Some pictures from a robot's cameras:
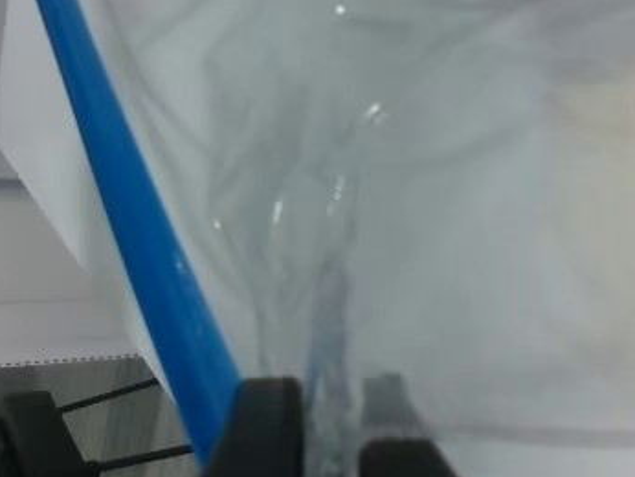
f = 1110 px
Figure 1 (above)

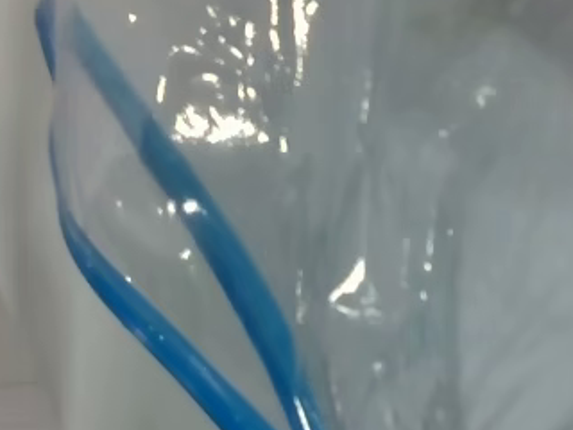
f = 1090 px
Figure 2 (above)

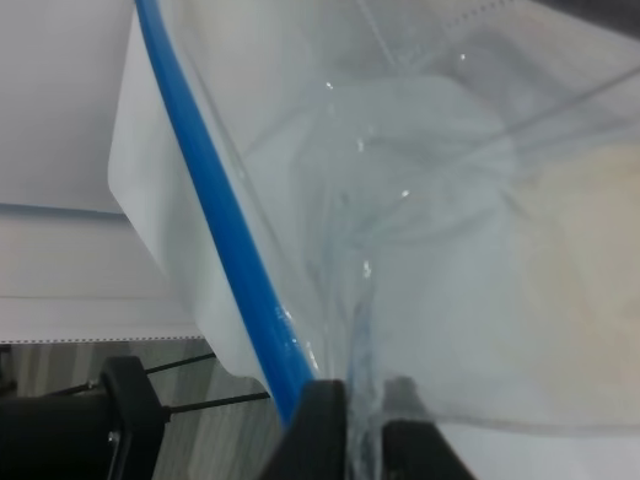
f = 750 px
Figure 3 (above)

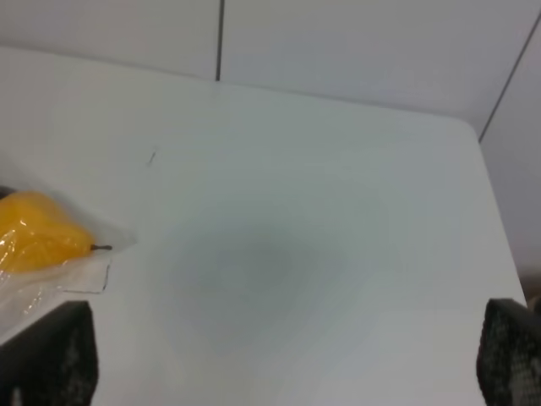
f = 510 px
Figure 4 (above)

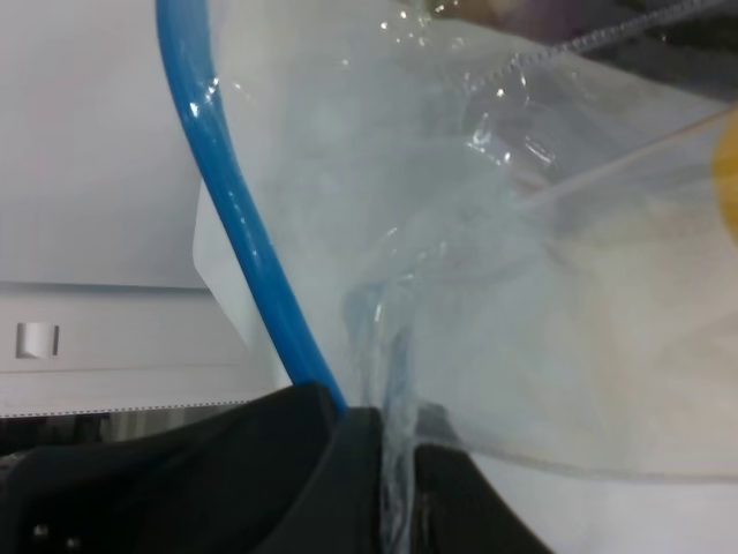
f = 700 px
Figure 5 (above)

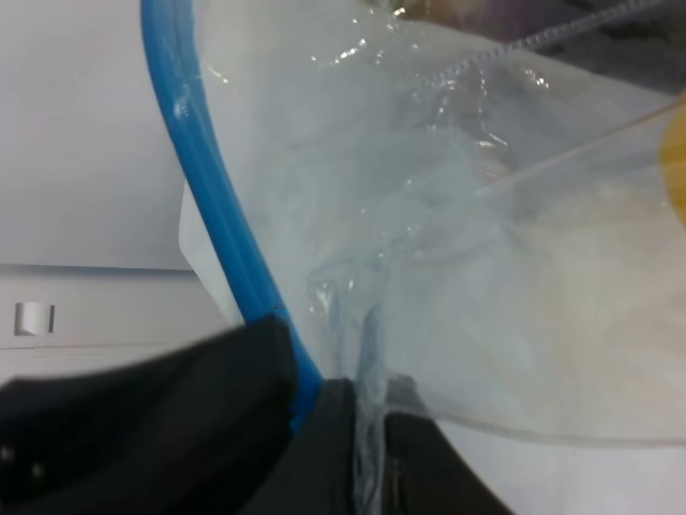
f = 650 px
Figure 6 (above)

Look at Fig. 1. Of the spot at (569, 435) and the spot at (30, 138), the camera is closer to the spot at (569, 435).
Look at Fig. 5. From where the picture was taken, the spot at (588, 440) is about 290 millimetres away.
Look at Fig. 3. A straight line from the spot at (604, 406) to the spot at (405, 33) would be 294 millimetres long.
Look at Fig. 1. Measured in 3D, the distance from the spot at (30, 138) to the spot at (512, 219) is 517 millimetres.
